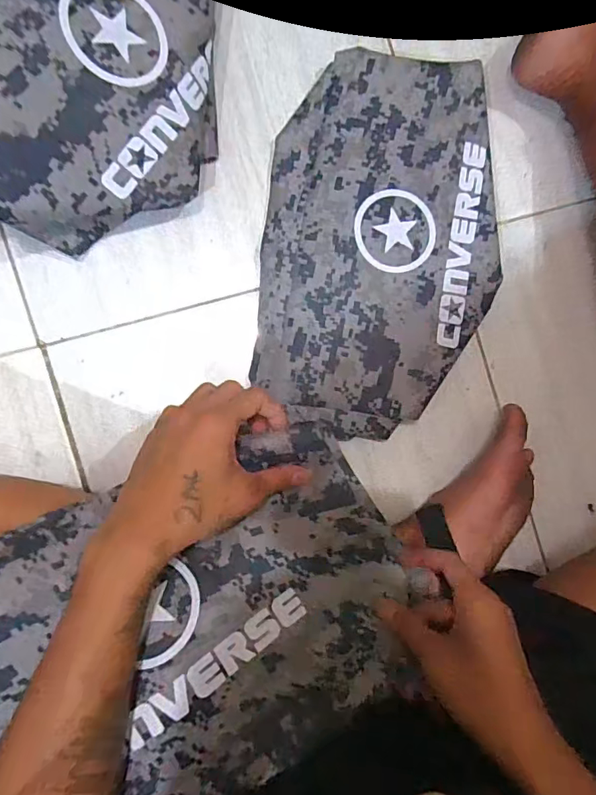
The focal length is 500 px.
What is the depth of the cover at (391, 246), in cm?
48.7
